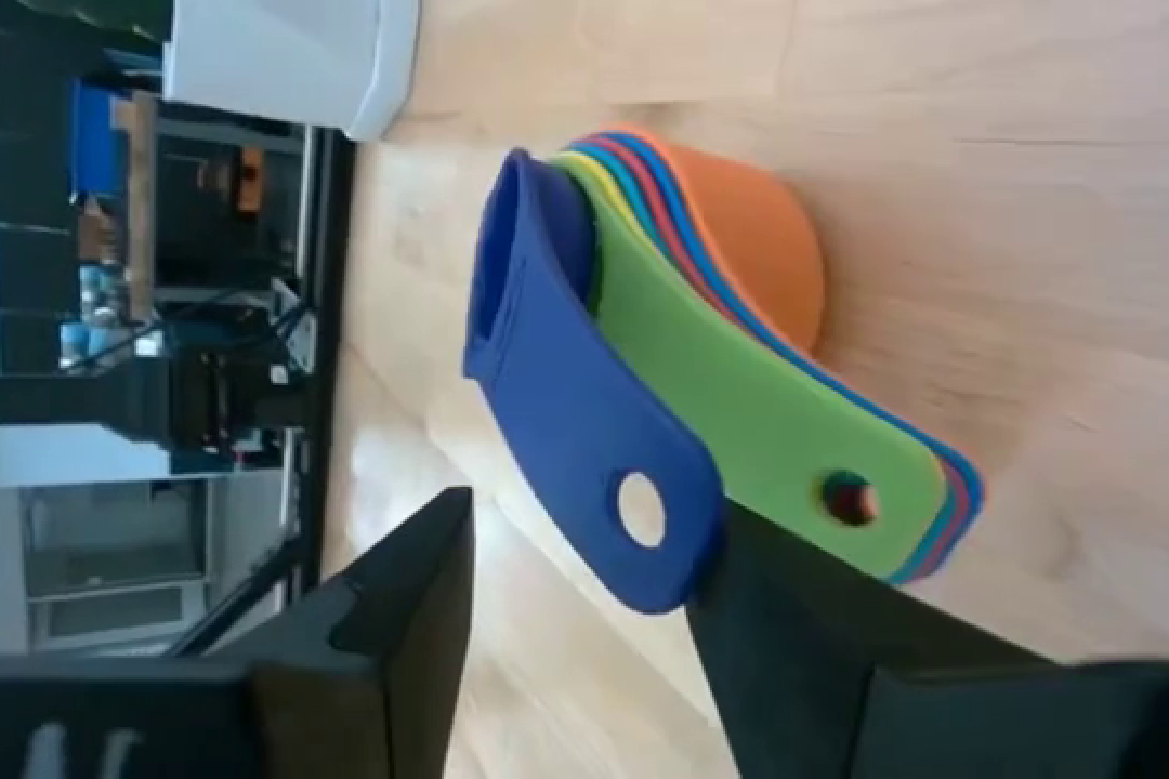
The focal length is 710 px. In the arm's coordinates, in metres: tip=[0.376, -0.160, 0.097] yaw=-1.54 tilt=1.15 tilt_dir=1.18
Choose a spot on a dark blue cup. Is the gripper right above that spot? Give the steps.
Dark blue cup: pixel (533, 258)
Where the gripper would land: (593, 514)
Gap right in the picture: about -0.016 m
Gap up in the picture: about 0.044 m
Picture right, in the arm's axes = (cos(yaw), sin(yaw)) = (cos(-1.54), sin(-1.54)) = (0.031, -1.000)
Picture up, in the arm's axes = (-sin(yaw), cos(yaw)) = (1.000, 0.031)
Move = gap right * picture right + gap up * picture up = -0.016 * (0.031, -1.000) + 0.044 * (1.000, 0.031) = (0.044, 0.017) m
Target = tip + move = (0.376, -0.160) + (0.044, 0.017) = (0.420, -0.143) m
Length of the move = sqrt(0.044^2 + 0.017^2) = 0.047 m
Lined up (within 0.02 m)? 0.047 >= 0.02, so no
